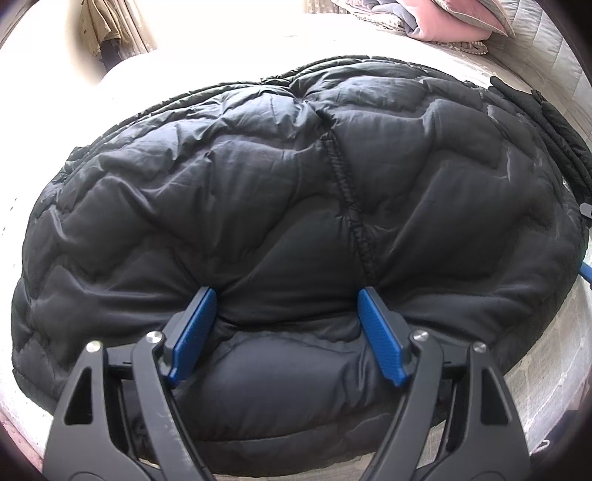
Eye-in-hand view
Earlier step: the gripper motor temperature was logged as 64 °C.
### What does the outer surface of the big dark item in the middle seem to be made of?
Smooth, shiny synthetic fabric

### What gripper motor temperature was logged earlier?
64 °C

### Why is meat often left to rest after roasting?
So it keeps more of its juices

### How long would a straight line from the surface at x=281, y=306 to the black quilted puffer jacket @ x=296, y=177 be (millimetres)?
64 mm

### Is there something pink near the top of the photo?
Yes, near the top right

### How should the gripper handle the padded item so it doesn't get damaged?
Grip gently and avoid snagging the fabric

